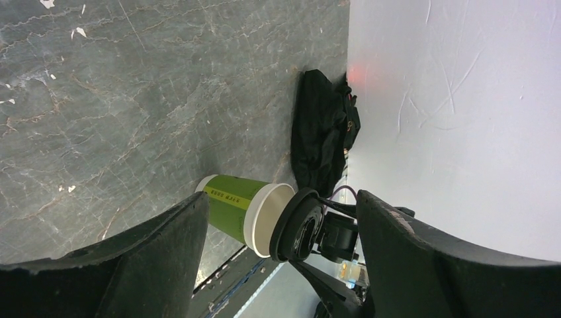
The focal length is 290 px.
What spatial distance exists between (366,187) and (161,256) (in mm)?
821

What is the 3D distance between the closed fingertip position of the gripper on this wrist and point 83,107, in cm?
20.0

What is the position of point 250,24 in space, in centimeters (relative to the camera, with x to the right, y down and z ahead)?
(-4.7, -18.4, 38.8)

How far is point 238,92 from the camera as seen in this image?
1.299 ft

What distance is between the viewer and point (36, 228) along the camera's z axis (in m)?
0.227

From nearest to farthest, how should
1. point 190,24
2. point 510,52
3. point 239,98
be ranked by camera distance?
point 190,24 → point 239,98 → point 510,52

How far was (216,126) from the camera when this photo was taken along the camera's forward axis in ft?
1.227

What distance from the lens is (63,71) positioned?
22.1 cm

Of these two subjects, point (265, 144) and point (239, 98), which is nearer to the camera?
point (239, 98)

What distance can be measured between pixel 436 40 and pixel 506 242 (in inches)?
20.50

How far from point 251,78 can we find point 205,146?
0.403ft

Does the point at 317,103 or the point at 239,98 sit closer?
the point at 239,98

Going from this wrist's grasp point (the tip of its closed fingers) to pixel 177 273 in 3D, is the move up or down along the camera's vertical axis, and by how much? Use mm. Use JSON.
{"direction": "down", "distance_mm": 23}

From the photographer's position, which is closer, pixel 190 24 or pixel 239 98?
pixel 190 24

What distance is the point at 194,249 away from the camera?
0.403 feet

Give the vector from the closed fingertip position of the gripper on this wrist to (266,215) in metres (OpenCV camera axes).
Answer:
(-0.019, 0.041, 0.159)

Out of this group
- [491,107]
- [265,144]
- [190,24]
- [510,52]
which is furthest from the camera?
[491,107]

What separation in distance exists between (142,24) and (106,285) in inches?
10.68

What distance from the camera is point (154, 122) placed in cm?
29.7

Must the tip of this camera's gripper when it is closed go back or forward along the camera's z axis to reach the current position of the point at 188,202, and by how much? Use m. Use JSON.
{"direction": "back", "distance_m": 0.027}

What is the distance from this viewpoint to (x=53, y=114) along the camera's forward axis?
221mm

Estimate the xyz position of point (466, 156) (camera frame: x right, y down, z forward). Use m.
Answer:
(0.432, -0.009, 0.678)

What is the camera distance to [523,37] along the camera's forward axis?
1.795ft

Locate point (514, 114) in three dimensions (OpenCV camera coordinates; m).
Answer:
(0.484, -0.096, 0.598)

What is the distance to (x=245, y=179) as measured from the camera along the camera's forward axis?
0.353m

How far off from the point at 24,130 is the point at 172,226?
0.193m

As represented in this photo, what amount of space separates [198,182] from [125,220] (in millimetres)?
98
